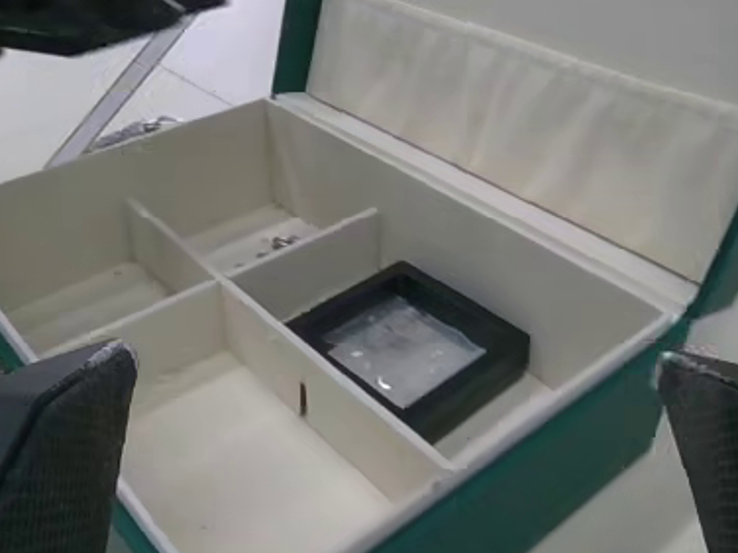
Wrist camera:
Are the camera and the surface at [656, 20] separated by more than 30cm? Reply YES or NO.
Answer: NO
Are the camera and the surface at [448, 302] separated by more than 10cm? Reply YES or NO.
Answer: YES
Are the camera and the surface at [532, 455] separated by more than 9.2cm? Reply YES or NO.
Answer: YES
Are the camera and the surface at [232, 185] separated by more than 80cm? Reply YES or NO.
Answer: NO
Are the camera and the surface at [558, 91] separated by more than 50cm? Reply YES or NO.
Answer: NO
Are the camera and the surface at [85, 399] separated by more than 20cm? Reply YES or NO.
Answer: NO
